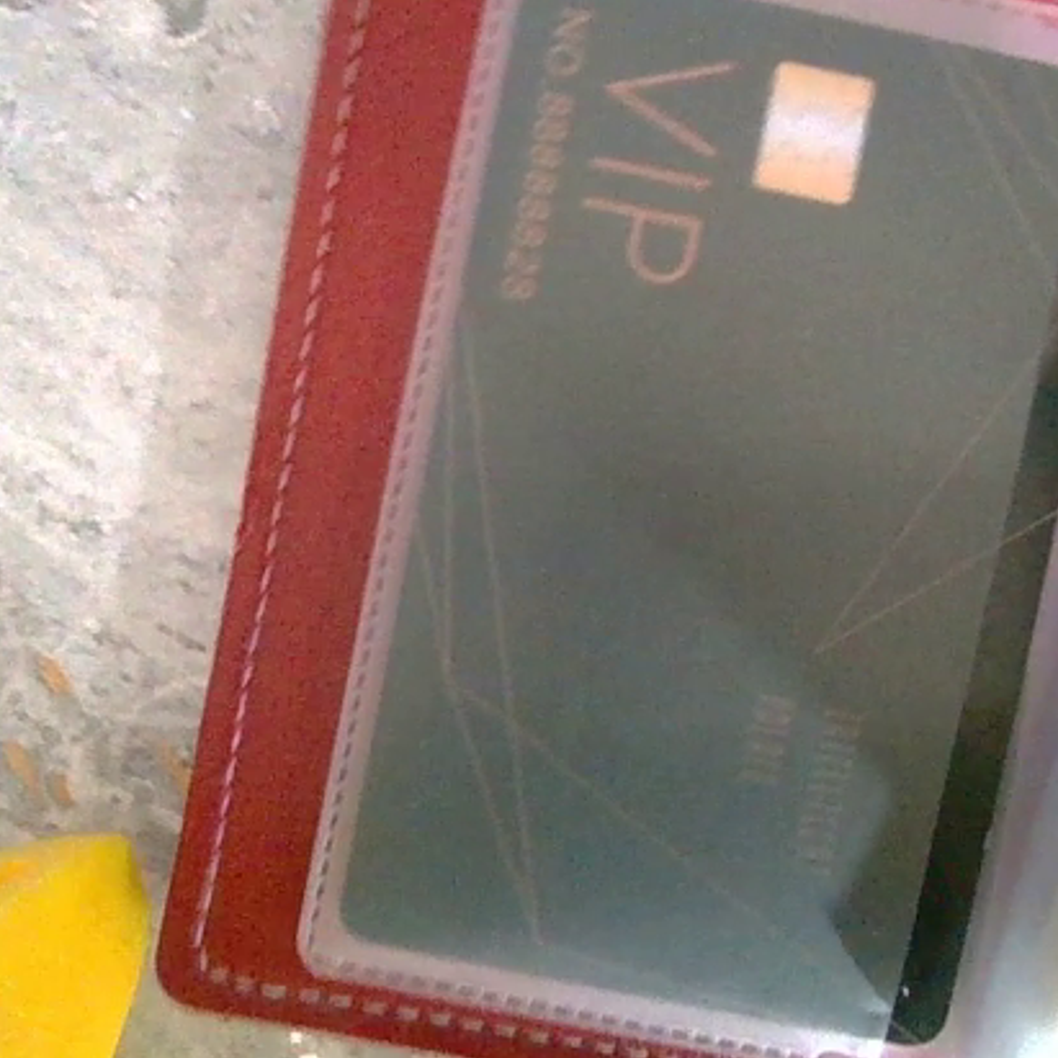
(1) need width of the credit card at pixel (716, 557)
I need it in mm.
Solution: Close to 55 mm.
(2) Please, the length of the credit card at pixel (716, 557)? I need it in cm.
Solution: 9 cm, roughly.
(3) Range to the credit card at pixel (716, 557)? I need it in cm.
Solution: About 9 cm from the camera.
